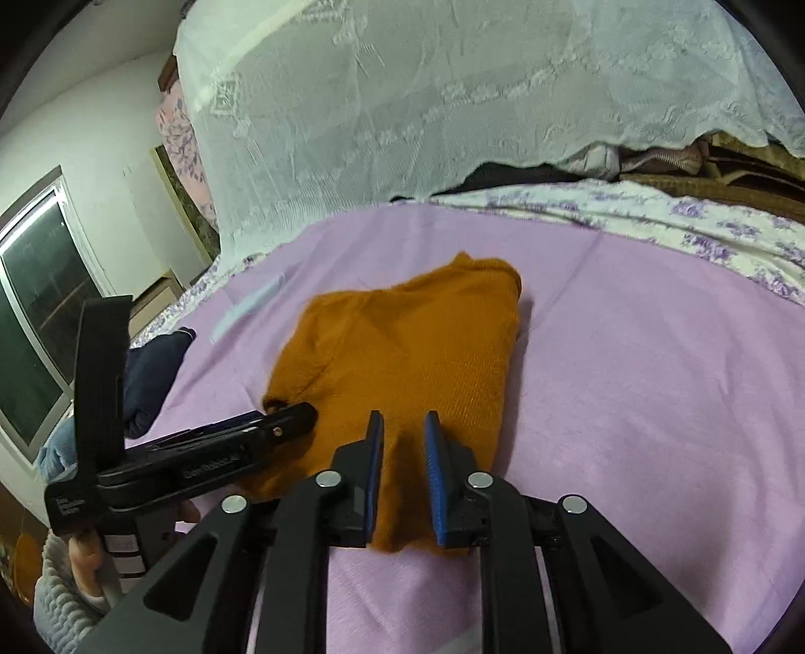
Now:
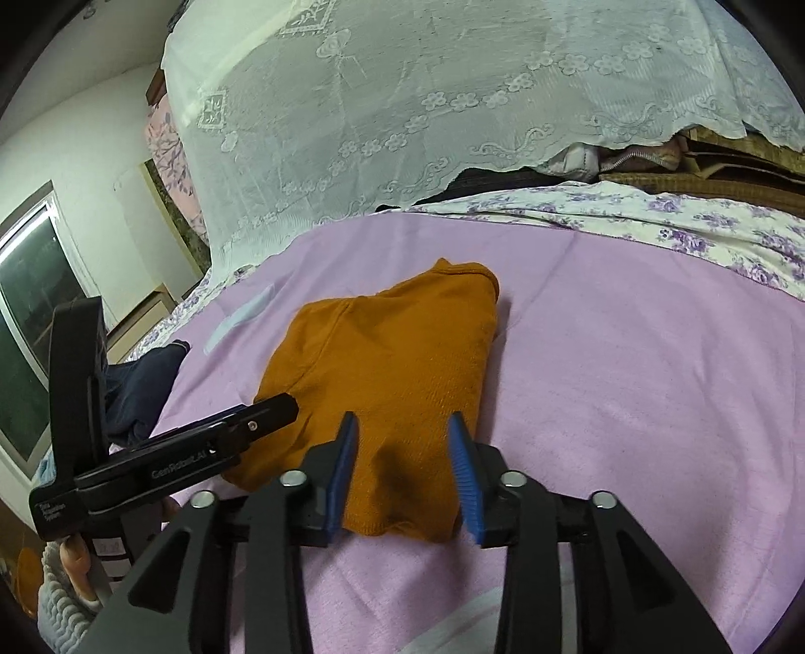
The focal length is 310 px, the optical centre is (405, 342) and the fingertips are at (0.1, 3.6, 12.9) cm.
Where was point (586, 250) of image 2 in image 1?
[609, 251]
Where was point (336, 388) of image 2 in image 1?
[352, 391]
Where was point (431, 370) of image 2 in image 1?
[453, 372]
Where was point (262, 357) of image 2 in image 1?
[271, 349]
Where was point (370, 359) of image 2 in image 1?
[386, 360]
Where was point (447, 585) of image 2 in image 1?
[461, 602]
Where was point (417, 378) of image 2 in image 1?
[438, 380]
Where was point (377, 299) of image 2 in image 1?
[392, 293]
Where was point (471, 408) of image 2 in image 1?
[495, 417]
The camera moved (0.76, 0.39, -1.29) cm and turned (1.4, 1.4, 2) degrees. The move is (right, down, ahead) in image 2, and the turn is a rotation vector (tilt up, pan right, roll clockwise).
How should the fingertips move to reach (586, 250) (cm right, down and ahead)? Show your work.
Same point in image 1: (609, 251)
Lens distortion: too large to triangulate
Estimated depth: about 26.8 cm
Right of the camera: about 18.5 cm
Down from the camera: about -9.4 cm
From the fingertips = (right, down, depth) - fingertips = (18.5, -9.4, 26.8) - (0.1, 3.6, 12.9) = (18.4, -13.0, 13.9) cm
Between the fingers? no
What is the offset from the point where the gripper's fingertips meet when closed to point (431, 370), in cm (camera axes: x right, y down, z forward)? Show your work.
Same point in image 1: (453, 372)
Lens distortion: small
Without the rotation = (453, 372) rotated by (-1.4, -1.4, -2) degrees = (447, 378)
Shift in x = 447 - 431 = 16 px
Pixels from centre = 447 - 405 = 42 px
Depth = (focal length * move right - pixels from centre * move ahead) / shift = (310 * 0.76 - 42 * (-1.29)) / 16 = (235.6 - (-54.18)) / 16 = 289.78 / 16 = 18.1 cm
Right of the camera = (x - centre x) * depth / focal length = (431 - 405) * 18.1 / 310 = 1.5 cm
Down from the camera = (y - centre y) * depth / focal length = (370 - 342) * 18.1 / 310 = 1.6 cm
From the fingertips = (right, down, depth) - fingertips = (1.5, 1.6, 18.1) - (0.1, 3.6, 12.9) = (1.4, -2.0, 5.2) cm
Between the fingers? no
